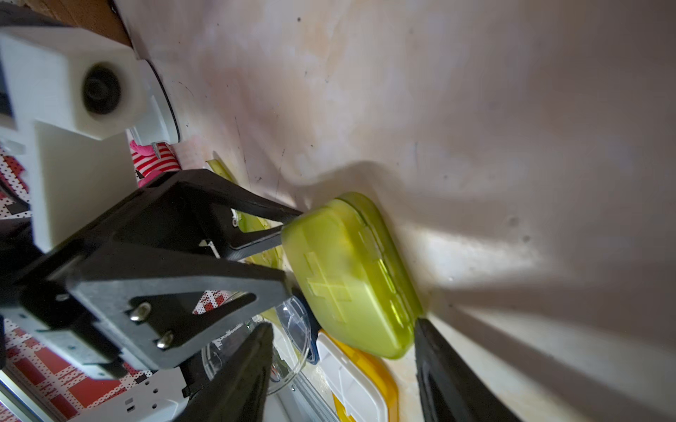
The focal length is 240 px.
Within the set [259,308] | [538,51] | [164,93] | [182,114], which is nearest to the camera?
[538,51]

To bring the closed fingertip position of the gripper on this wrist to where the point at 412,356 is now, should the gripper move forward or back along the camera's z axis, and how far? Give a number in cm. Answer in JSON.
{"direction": "forward", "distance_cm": 3.1}

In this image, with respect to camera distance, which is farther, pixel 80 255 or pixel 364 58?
pixel 80 255

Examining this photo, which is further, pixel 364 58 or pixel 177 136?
pixel 177 136

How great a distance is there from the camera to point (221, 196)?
0.149 m

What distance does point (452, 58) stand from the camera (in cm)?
6.2

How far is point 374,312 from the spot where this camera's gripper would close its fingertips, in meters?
0.017

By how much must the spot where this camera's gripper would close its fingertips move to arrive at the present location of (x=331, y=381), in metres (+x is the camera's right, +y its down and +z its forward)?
(-0.007, 0.078, 0.092)

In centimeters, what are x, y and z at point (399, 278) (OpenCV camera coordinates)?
(2.5, 2.8, 10.0)

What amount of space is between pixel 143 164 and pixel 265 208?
0.454 meters

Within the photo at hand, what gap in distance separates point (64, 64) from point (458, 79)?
13.0 centimetres

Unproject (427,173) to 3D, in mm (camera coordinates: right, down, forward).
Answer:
(30, -11, 80)

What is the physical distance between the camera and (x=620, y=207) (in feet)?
0.164

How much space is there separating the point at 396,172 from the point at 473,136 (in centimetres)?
2.9

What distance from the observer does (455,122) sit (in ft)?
0.221

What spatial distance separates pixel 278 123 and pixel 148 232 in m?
0.089

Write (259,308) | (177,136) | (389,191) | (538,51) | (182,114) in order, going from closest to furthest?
(538,51) → (389,191) → (259,308) → (182,114) → (177,136)

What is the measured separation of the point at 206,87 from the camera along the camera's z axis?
20.5cm

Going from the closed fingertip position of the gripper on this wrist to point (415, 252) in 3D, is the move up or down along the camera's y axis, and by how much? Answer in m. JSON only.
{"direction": "up", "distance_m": 0.033}

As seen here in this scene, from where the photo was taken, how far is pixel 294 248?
13.4cm

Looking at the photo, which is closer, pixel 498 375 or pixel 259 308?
pixel 498 375

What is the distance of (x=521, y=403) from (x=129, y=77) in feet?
0.664

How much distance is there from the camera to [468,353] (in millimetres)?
96

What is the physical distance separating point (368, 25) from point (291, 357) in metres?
0.316

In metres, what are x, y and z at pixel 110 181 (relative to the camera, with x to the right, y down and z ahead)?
(-0.121, -0.013, 0.125)

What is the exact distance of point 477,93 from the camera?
6.1 centimetres

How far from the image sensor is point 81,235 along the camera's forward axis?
0.109 metres
